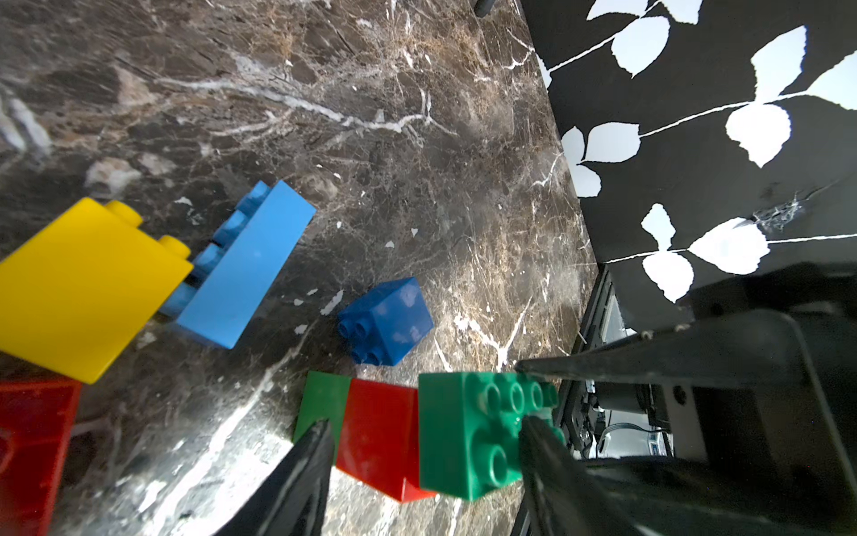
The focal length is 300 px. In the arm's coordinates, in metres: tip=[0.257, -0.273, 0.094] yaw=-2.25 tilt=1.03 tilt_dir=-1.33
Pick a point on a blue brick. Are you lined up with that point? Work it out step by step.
Blue brick: pixel (385, 322)
Going straight down, the gripper lands at: (421, 430)
Gap right in the picture: about 0.025 m, after correcting for the viewing angle (in raw pixels, the point is left of the landing spot)
Gap up in the picture: about 0.037 m
Picture right, in the arm's axes = (cos(yaw), sin(yaw)) = (cos(-2.25), sin(-2.25)) = (-0.628, -0.778)
Picture up, in the arm's axes = (-sin(yaw), cos(yaw)) = (0.778, -0.628)
Move = gap right * picture right + gap up * picture up = 0.025 * (-0.628, -0.778) + 0.037 * (0.778, -0.628) = (0.013, -0.043) m
New position = tip + move = (0.257, -0.273) + (0.013, -0.043) = (0.270, -0.316) m
Length of the move = sqrt(0.013^2 + (-0.043)^2) = 0.045 m
Lined up (within 0.02 m)? 0.045 >= 0.02, so no
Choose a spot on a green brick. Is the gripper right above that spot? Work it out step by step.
Green brick: pixel (474, 406)
Going straight down, the gripper lands at: (421, 430)
Gap right in the picture: about 0.007 m
Gap up in the picture: about 0.007 m
Picture right, in the arm's axes = (cos(yaw), sin(yaw)) = (cos(-2.25), sin(-2.25)) = (-0.628, -0.778)
Picture up, in the arm's axes = (-sin(yaw), cos(yaw)) = (0.778, -0.628)
Move = gap right * picture right + gap up * picture up = 0.007 * (-0.628, -0.778) + 0.007 * (0.778, -0.628) = (0.001, -0.010) m
New position = tip + move = (0.257, -0.273) + (0.001, -0.010) = (0.258, -0.283) m
Length of the move = sqrt(0.001^2 + (-0.010)^2) = 0.010 m
Lined up (within 0.02 m)? 0.010 < 0.02, so yes
